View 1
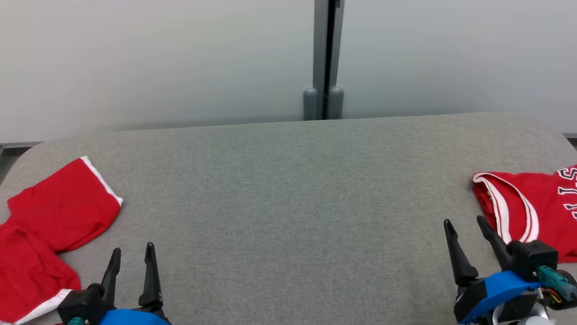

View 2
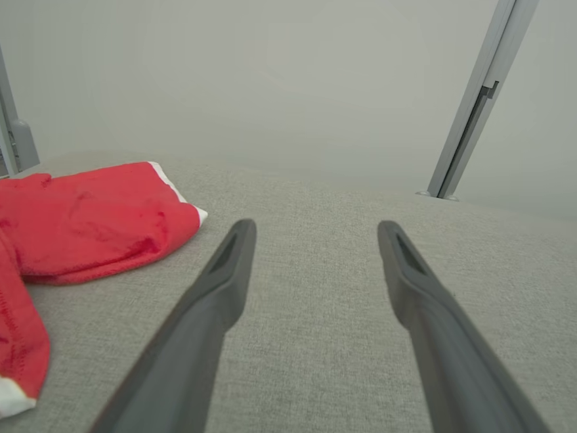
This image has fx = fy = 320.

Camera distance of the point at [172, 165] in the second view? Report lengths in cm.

43.8 cm.

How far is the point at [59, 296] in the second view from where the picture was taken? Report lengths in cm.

23.7 cm.

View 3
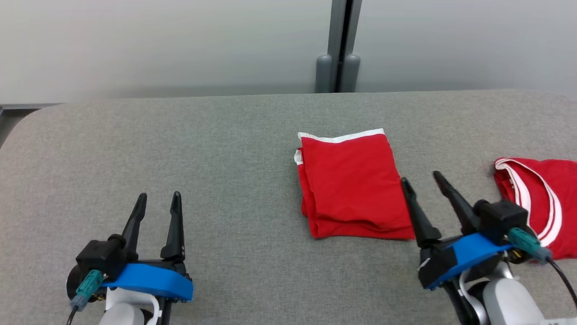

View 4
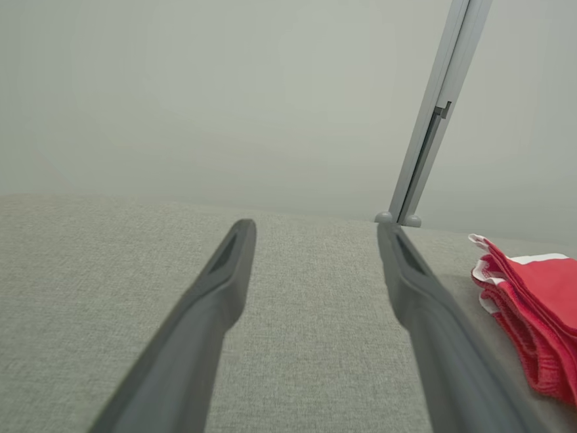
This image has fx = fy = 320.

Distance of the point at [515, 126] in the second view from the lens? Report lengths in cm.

62.6 cm.

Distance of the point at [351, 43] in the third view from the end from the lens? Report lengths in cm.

60.6 cm.

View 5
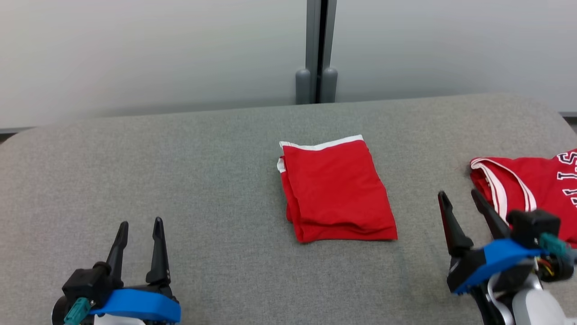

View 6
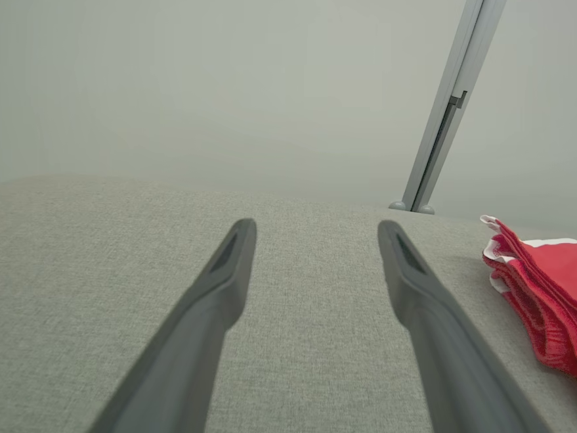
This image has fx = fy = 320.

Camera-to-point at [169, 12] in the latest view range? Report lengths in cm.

59.7 cm.

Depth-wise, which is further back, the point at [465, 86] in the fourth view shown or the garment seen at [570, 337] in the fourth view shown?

The point at [465, 86] in the fourth view shown.

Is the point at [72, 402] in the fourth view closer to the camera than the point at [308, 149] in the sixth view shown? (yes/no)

Yes.

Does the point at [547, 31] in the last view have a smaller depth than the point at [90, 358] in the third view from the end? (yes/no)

No.

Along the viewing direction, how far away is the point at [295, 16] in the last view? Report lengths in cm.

57.4 cm.

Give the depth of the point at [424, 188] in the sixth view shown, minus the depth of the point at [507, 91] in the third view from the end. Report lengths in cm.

13.0 cm.

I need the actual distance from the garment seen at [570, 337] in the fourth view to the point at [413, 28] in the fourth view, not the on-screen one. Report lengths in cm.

55.0 cm.

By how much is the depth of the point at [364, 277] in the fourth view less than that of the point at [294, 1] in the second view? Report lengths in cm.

27.4 cm.

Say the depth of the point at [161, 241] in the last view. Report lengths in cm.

31.5 cm.

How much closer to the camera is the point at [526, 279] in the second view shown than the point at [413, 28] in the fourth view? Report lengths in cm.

26.6 cm.

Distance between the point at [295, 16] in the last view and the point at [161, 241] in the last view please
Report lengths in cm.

48.3 cm.

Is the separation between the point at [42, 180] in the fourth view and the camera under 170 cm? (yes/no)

Yes.

